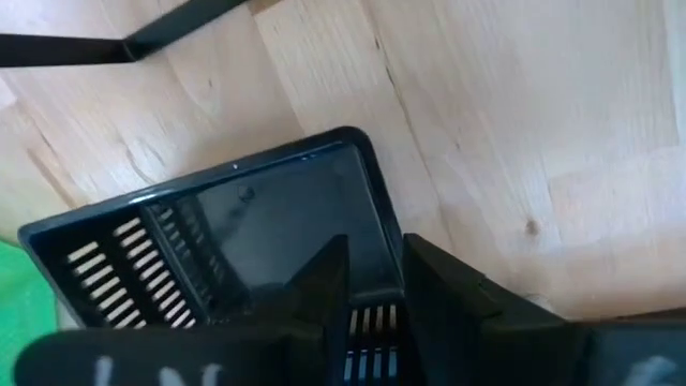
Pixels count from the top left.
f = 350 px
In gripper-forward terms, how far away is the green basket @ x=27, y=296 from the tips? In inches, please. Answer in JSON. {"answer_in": 3.0}
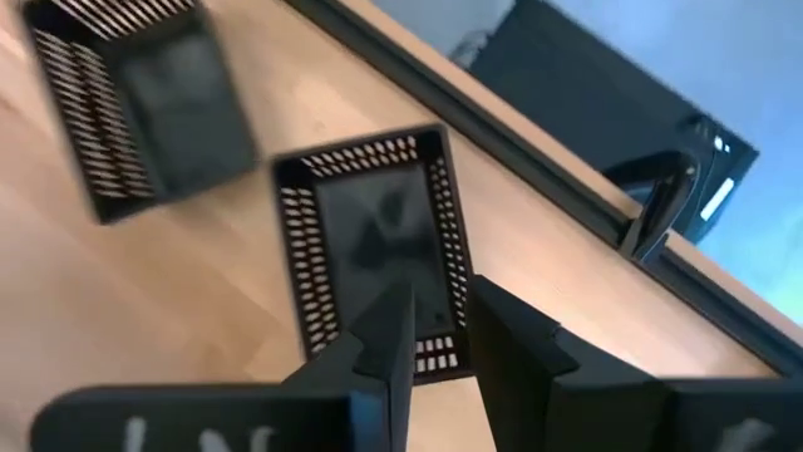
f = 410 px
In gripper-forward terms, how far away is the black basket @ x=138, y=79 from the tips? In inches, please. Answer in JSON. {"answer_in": 9.3}
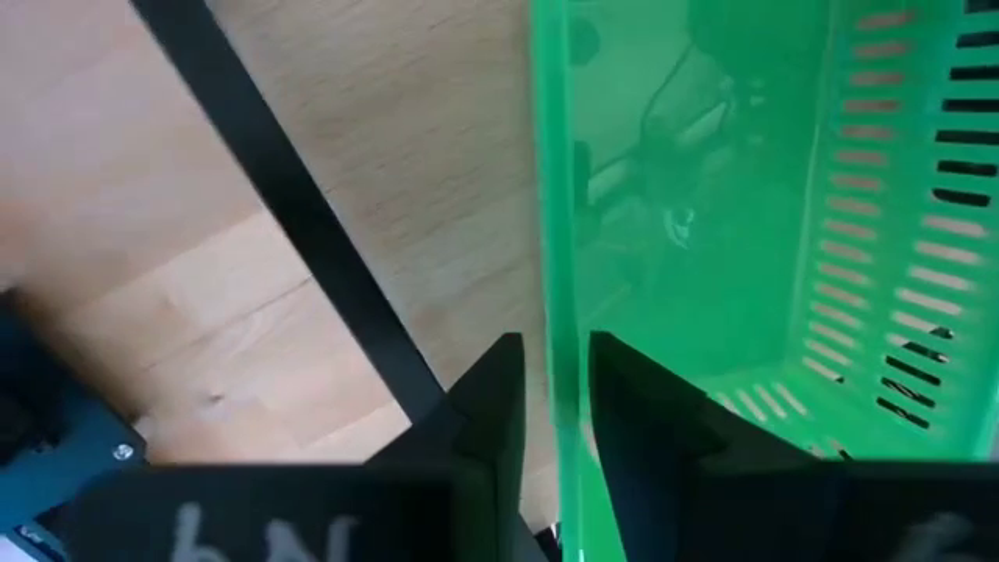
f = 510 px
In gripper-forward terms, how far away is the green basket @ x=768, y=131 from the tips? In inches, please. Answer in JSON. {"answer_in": 2.6}
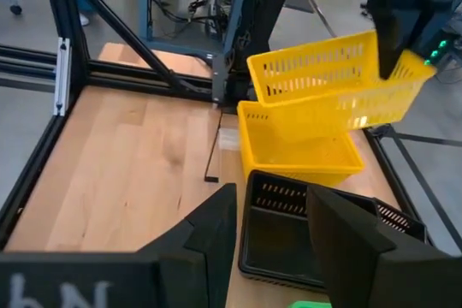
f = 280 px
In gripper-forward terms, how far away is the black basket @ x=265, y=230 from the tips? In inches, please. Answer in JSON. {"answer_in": 6.9}
